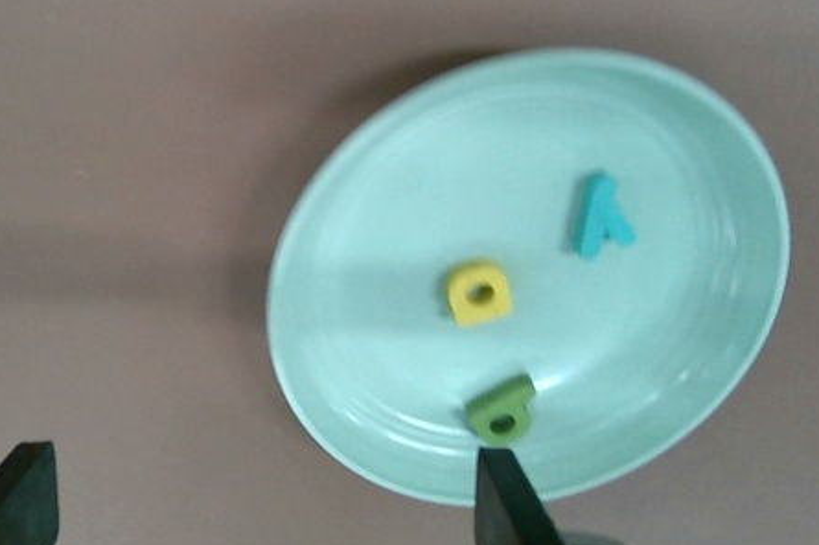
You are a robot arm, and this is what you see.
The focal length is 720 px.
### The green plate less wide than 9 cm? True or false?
false

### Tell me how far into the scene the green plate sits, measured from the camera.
30.1 cm

